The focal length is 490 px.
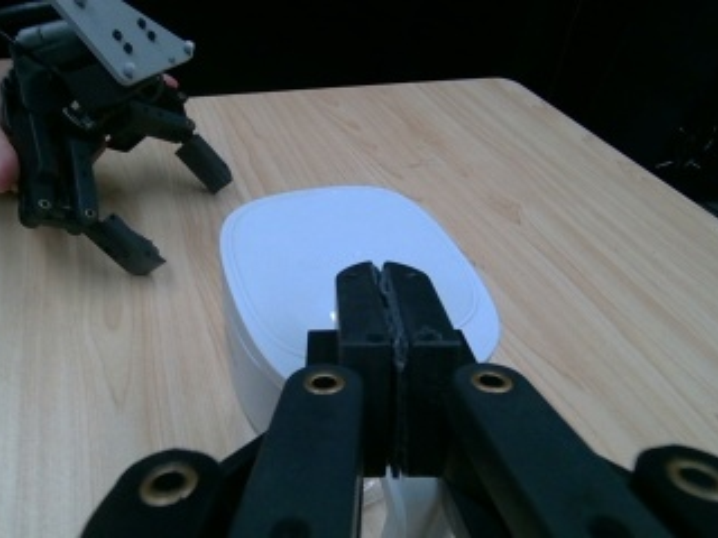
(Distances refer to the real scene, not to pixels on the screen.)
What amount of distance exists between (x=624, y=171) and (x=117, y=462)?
1.591 ft

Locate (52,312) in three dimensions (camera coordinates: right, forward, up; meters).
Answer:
(-0.170, 0.262, -0.024)

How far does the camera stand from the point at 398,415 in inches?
3.19

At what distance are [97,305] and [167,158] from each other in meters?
0.159

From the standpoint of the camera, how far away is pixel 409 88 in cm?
54.9

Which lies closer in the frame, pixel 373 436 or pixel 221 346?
pixel 373 436

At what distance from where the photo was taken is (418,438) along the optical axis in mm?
79

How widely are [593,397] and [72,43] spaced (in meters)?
0.330

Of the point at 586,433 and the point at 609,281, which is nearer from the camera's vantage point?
the point at 586,433

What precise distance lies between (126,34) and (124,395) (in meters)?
0.182

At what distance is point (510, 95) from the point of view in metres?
0.574

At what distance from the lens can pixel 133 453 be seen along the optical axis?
0.701 ft

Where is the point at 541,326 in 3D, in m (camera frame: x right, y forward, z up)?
(0.114, 0.310, -0.036)

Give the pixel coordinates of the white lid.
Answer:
(313, 252)

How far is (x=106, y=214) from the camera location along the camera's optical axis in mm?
327

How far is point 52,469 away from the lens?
204 millimetres

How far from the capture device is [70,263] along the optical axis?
0.949ft

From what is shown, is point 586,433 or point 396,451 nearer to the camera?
point 396,451
